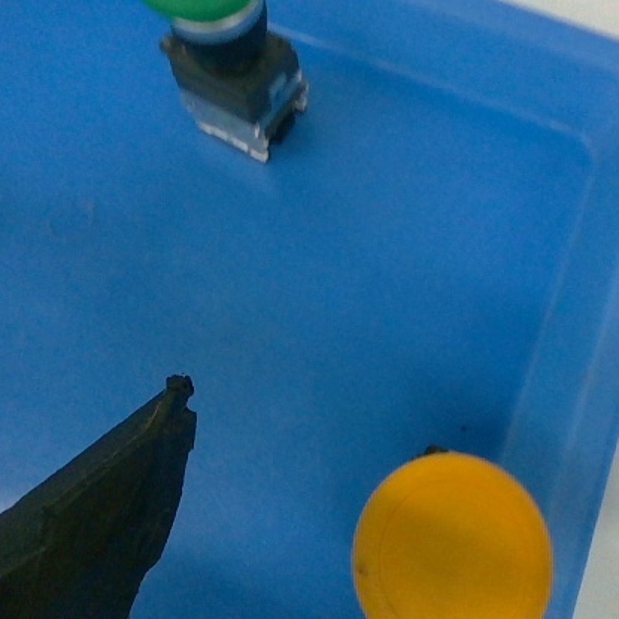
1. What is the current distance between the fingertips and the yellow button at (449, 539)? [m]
about 0.031 metres
